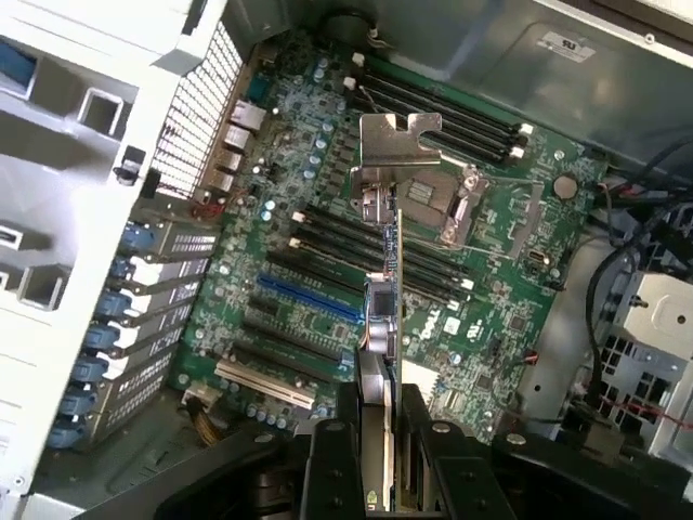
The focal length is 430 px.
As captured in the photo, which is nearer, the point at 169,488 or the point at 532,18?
the point at 169,488

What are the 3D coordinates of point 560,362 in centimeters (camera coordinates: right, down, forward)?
(19.1, 8.7, 37.7)

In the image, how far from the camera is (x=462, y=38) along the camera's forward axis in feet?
0.930

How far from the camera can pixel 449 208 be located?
35.6cm

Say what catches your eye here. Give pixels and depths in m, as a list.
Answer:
- motherboard (325,325): 0.362 m

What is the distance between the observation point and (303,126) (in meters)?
0.354

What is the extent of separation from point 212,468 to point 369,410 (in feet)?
0.186

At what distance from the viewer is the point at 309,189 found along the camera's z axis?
356mm

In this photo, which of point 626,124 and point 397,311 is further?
point 626,124

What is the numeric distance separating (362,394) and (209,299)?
0.256m

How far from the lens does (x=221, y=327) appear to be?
1.187 feet

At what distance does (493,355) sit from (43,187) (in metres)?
0.416

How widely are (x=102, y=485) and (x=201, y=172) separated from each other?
0.688ft

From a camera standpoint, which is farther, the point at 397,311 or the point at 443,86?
the point at 443,86

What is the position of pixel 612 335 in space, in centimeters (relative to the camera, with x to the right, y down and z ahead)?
(23.1, 6.1, 36.6)

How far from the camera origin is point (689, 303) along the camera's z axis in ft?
0.925

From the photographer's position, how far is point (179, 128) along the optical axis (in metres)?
0.244

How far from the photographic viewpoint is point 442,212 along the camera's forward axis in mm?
356
